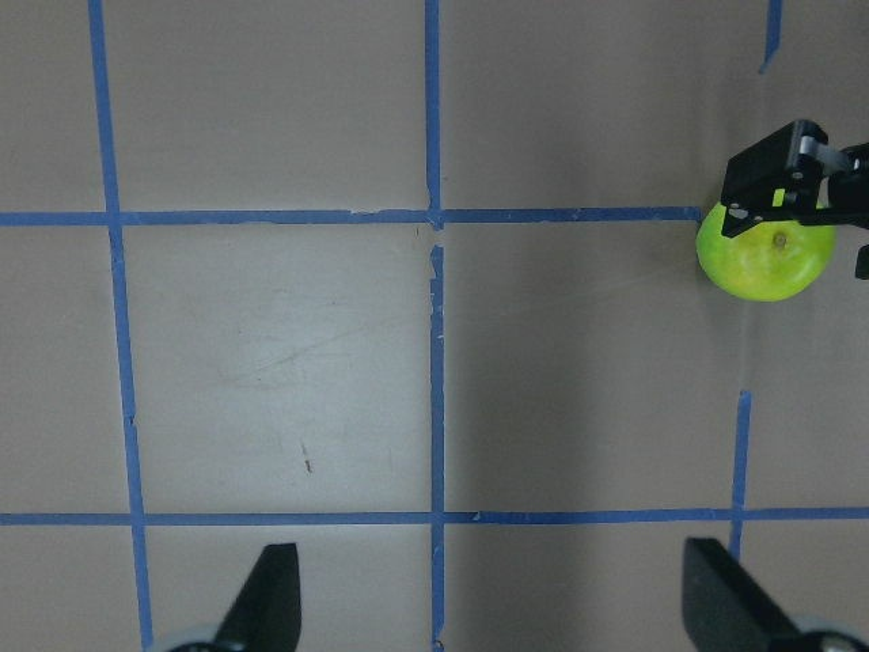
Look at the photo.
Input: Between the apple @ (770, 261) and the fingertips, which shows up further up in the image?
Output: The apple @ (770, 261) is further up in the image.
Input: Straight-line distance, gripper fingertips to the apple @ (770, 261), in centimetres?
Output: I estimate 33.2 centimetres.
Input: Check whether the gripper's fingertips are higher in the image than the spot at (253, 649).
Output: Yes.
